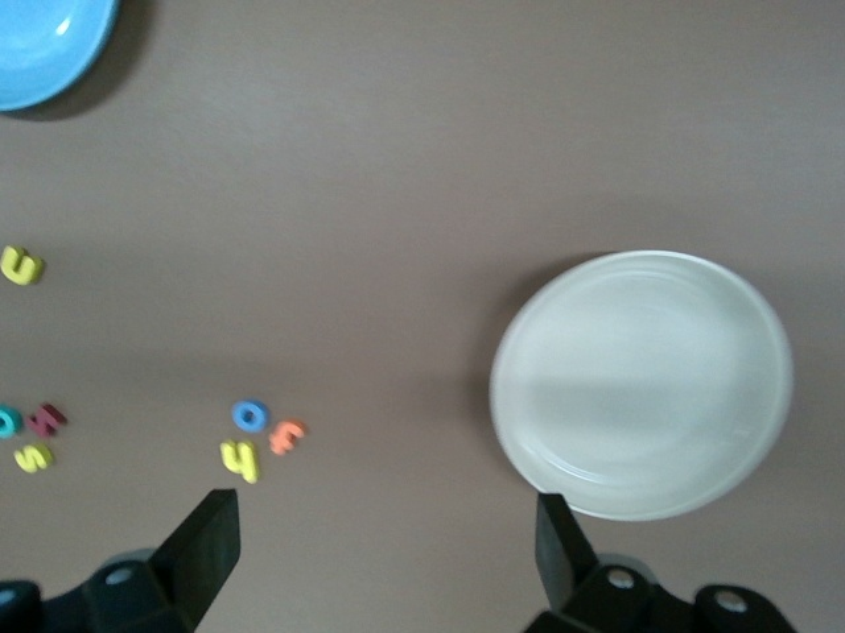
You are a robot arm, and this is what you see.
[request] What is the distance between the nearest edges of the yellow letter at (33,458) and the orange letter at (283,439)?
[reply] 195 mm
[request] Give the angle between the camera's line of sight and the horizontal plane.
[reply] 76°
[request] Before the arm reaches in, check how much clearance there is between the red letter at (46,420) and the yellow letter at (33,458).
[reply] 13 mm
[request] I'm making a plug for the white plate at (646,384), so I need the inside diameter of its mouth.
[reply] 190 mm
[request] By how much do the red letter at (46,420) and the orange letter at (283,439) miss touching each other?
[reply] 177 mm
